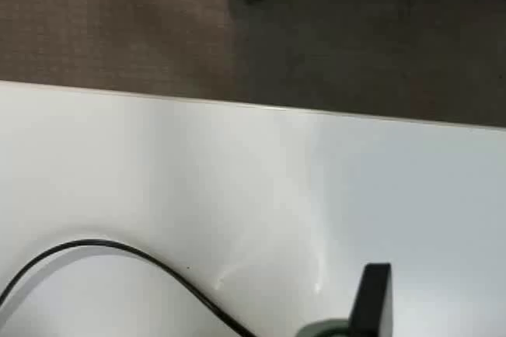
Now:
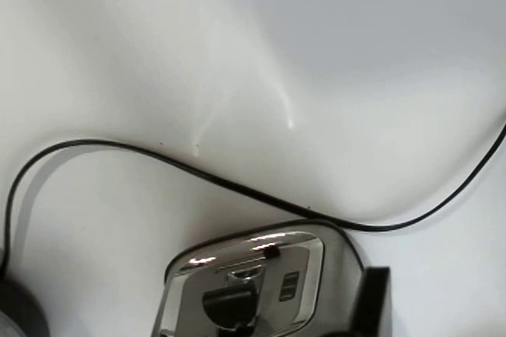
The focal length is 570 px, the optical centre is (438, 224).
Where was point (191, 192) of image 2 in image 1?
[194, 320]
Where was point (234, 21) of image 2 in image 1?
[303, 185]
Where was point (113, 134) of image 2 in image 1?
[146, 247]
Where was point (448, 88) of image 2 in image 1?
[474, 302]
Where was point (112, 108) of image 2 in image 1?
[157, 223]
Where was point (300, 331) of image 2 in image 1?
out of view
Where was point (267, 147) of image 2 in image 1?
[285, 302]
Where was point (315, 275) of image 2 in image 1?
out of view
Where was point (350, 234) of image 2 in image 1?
out of view
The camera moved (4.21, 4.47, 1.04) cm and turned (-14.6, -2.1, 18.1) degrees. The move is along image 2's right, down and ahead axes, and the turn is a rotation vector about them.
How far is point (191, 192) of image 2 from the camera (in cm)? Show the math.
Match in image 1: (194, 320)
Lens distortion: small
With the camera's turn undone = (194, 320) rotated by (14.6, 2.1, -18.1) degrees = (242, 241)
Parallax in x = 242 - 191 = 51 px
Pixels from centre = 242 - 438 = -196 px
Depth = (focal length * move right - pixels from centre * move ahead) / parallax = (570 * 4.21 - (-196) * 1.04) / 51 = (2399.7 - (-203.84)) / 51 = 2603.54 / 51 = 51.0 cm
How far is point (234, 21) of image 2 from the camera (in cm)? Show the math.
Match in image 1: (303, 185)
Lens distortion: small
With the camera's turn undone = (303, 185) rotated by (14.6, 2.1, -18.1) degrees = (291, 80)
Parallax in y = 80 - 21 = 59 px
Pixels from centre = 80 - 224 = -144 px
Depth = (focal length * move down - pixels from centre * move ahead) / parallax = (570 * 4.47 - (-144) * 1.04) / 59 = (2547.9 - (-149.76)) / 59 = 2697.66 / 59 = 45.7 cm
